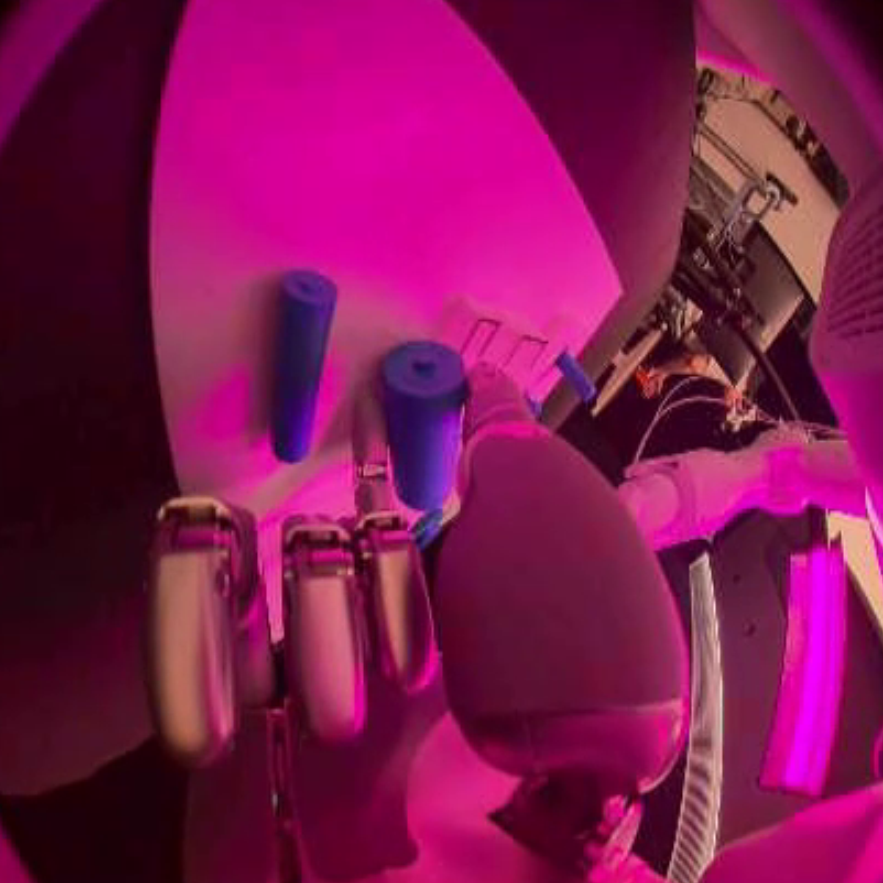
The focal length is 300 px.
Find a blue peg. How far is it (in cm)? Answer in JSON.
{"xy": [302, 360], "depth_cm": 7.4}
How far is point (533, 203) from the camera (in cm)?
10.3
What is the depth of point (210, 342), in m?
0.062
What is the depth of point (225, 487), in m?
0.099
